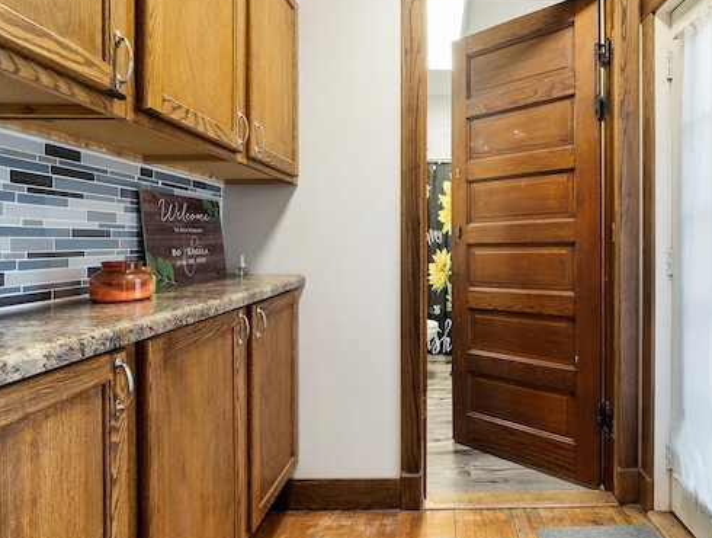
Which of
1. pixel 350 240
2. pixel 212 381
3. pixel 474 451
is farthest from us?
pixel 474 451

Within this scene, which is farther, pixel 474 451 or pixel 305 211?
pixel 474 451

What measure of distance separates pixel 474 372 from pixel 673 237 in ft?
3.97

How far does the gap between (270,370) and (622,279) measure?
1472 mm

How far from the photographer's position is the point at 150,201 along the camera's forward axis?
1.72 m

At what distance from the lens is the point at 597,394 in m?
2.24

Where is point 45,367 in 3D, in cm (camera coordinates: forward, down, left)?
(74, 14, 44)

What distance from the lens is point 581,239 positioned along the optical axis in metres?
2.23

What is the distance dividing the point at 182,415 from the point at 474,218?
1888 mm

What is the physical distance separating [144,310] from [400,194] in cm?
125

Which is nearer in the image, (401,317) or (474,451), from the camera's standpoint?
(401,317)

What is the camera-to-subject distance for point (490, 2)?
10.8ft

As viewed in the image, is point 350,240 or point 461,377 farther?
point 461,377

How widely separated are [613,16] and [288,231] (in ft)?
5.49

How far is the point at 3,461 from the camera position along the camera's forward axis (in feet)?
2.34

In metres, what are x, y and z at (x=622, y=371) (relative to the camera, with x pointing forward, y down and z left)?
(2.09, 0.43, -1.12)

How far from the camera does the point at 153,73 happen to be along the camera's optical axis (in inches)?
44.0

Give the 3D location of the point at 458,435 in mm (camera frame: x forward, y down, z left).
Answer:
(2788, 903, -565)

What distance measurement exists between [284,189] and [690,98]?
1.60m

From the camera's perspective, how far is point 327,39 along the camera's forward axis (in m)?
2.10

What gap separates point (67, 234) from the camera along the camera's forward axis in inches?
54.3

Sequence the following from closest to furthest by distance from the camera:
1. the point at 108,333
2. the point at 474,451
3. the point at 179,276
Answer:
1. the point at 108,333
2. the point at 179,276
3. the point at 474,451

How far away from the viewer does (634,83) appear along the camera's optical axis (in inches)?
79.5
